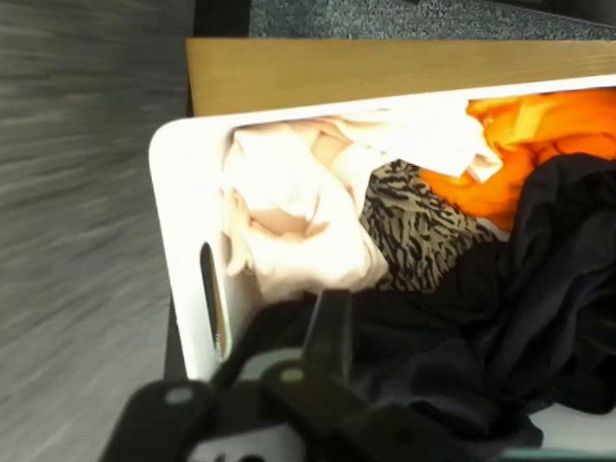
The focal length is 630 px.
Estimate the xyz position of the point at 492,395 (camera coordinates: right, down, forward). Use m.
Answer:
(0.151, 0.135, 0.504)

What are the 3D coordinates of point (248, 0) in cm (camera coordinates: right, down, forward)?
(-10.3, -41.2, 115.7)

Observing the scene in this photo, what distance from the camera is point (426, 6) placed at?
1104 millimetres

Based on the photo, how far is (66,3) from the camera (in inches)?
27.91

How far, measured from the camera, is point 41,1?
67.4 cm

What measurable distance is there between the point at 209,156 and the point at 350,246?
127mm

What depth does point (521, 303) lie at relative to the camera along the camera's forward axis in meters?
0.478

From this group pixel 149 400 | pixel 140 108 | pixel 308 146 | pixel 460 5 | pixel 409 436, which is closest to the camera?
pixel 409 436

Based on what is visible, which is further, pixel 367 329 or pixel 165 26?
pixel 165 26

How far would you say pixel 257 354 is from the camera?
49.4 centimetres

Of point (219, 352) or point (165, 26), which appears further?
point (165, 26)

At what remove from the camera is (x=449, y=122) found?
1.532ft

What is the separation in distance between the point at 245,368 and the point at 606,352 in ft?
0.934

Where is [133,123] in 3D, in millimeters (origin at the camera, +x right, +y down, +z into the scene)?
(-228, -144, 887)

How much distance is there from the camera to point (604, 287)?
0.442m

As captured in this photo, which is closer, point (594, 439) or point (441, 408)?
point (441, 408)

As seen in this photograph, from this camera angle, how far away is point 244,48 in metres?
0.568

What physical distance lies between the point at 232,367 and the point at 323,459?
16.16 inches

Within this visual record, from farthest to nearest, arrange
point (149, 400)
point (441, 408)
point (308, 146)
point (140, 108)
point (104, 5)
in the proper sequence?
point (140, 108) > point (104, 5) > point (308, 146) > point (441, 408) > point (149, 400)

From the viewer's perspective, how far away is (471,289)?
509 millimetres

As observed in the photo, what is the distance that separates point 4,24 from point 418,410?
1.690 feet

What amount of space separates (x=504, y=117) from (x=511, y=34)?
69.9 centimetres

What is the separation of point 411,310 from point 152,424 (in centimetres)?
40.9
